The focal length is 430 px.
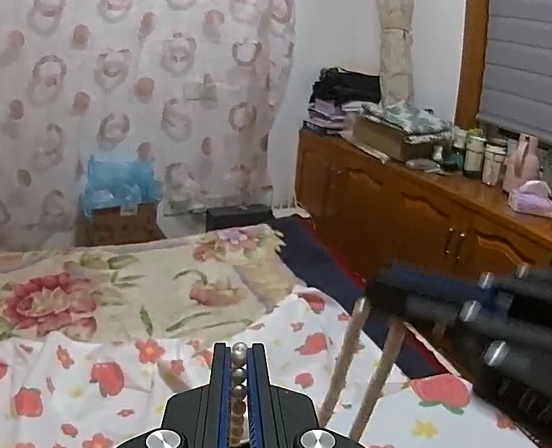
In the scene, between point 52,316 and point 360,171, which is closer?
point 52,316

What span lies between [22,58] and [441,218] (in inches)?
73.86

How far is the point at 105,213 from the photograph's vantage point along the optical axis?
177.8cm

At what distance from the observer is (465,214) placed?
145.9 centimetres

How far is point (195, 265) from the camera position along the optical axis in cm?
129.4

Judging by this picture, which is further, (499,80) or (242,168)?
(242,168)

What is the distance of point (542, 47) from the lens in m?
1.48

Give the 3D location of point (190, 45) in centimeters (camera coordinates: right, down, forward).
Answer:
(-39.3, -85.7, 190.5)

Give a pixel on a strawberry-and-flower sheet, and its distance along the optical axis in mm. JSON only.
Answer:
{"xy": [73, 404], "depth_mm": 698}

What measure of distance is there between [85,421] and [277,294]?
0.65 metres

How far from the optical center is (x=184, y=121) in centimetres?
203.6

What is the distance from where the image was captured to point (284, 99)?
2247 millimetres

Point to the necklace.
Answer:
(238, 393)

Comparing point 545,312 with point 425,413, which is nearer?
point 545,312

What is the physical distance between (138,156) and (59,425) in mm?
1564

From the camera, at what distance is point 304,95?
2287mm

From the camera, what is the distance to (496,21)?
1653 mm

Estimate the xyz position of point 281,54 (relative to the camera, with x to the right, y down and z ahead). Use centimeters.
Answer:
(3.8, -88.0, 210.9)

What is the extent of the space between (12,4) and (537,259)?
2.26 m

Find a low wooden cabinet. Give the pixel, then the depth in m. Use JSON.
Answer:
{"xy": [450, 222], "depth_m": 1.523}
